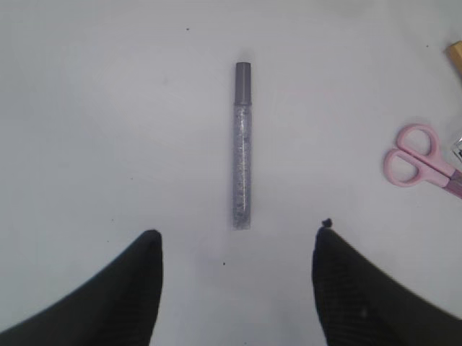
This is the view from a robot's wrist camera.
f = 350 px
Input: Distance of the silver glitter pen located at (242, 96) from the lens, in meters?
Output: The camera is 0.267 m from the silver glitter pen located at (242, 96).
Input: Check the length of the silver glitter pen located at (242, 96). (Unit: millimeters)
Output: Around 127 mm, longest side.
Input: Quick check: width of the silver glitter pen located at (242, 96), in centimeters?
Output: That'd be about 1.3 cm.
